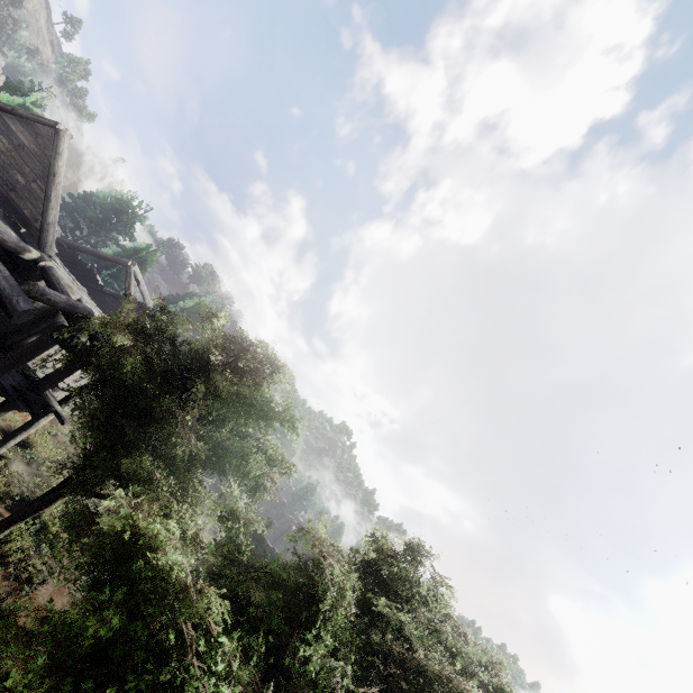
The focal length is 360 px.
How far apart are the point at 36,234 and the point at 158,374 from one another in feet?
20.6

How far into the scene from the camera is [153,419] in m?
9.22

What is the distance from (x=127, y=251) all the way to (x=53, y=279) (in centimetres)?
2123

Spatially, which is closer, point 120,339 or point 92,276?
point 120,339

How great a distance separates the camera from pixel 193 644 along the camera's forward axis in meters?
3.18

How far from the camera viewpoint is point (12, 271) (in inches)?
430

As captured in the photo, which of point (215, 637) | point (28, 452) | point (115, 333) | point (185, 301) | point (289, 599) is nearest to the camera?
point (215, 637)

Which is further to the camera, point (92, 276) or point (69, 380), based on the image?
point (92, 276)

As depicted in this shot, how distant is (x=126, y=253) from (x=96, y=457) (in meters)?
26.9

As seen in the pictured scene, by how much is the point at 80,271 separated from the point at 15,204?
13107 mm

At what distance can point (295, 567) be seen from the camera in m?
5.26

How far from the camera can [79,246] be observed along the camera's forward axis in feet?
68.4

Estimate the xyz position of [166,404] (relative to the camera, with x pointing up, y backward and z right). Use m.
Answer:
(-1.42, -8.74, -4.44)

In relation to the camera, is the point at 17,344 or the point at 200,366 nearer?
the point at 200,366

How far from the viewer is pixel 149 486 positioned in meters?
7.69

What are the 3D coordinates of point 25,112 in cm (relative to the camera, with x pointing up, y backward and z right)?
(837, -1281, -1161)

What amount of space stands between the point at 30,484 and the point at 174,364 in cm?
793

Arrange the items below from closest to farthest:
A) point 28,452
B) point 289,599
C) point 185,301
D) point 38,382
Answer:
point 289,599 < point 38,382 < point 28,452 < point 185,301

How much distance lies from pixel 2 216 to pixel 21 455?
9.20m

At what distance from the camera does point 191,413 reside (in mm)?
9153

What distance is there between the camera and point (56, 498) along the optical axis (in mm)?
9973

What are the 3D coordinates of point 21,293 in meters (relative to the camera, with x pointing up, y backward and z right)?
(1.33, -9.02, -8.24)

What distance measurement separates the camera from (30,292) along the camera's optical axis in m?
9.13
